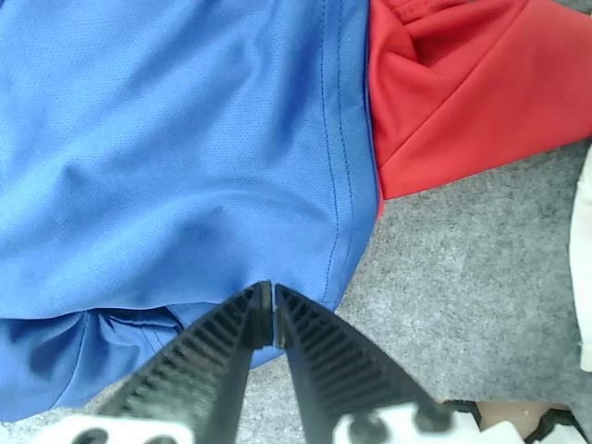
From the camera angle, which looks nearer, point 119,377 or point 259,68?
point 259,68

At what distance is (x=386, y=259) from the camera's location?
0.688 ft

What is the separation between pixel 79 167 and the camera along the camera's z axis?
0.562 ft

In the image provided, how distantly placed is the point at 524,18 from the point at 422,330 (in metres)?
0.147

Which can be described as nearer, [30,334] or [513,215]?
[30,334]

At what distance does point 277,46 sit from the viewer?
164 millimetres

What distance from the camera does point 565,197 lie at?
0.644 ft

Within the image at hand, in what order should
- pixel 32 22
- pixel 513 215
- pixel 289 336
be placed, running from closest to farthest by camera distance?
pixel 289 336 < pixel 32 22 < pixel 513 215

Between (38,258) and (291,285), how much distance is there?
10.7 centimetres

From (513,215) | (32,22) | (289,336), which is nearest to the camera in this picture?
(289,336)

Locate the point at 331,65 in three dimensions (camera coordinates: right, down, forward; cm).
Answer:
(1.5, -6.5, 17.1)

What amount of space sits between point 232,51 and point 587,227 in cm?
18.0

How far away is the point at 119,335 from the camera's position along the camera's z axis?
0.203m

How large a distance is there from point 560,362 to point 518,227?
0.258 feet

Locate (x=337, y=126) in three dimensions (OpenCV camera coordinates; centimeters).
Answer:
(1.8, -4.1, 17.5)

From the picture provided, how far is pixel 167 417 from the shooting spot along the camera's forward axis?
0.079m

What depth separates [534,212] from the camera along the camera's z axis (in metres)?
0.199

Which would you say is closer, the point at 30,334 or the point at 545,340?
the point at 30,334

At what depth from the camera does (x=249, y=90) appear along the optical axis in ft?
0.565

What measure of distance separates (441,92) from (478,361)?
142 millimetres

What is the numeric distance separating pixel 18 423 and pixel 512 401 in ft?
0.960

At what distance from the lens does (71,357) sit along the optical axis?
19.2cm

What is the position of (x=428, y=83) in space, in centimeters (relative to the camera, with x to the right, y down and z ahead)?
(5.2, -5.4, 16.1)
